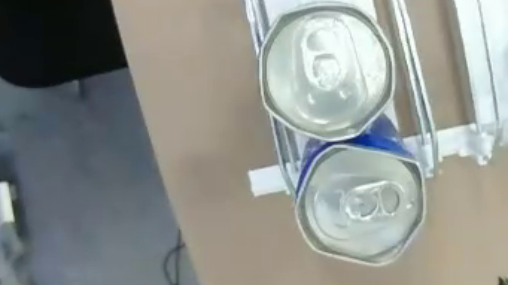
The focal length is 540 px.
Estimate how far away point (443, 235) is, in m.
0.361
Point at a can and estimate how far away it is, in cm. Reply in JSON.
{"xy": [328, 82], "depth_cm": 19.6}
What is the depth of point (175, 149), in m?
0.345
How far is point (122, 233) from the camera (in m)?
1.319
